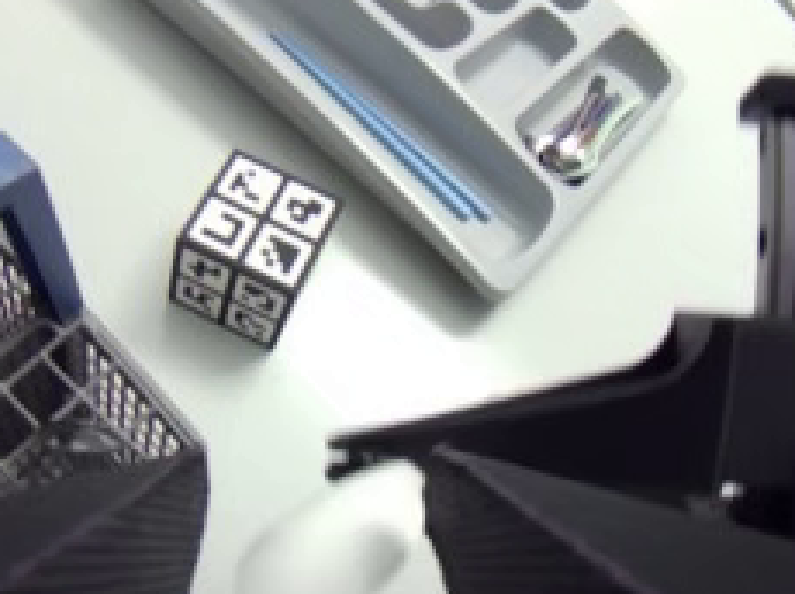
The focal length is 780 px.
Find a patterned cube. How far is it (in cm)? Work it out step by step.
Position in the image: (254, 240)
Edges: (214, 318), (286, 172)
Apparent span = √((286 − 214)² + (318 − 172)²) = 163 px
Physical span ≈ 7.8 cm
Distance from the camera = focal length × physical span / apparent span = 780 × 7.8 / 163 = 37.3 cm
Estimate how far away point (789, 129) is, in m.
0.127
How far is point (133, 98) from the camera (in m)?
0.452
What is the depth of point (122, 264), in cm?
39.7
